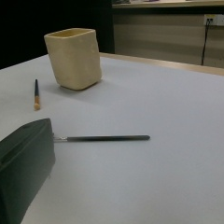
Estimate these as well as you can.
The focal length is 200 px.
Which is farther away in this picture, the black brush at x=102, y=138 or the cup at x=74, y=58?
The cup.
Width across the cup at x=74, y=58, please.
4.0 inches.
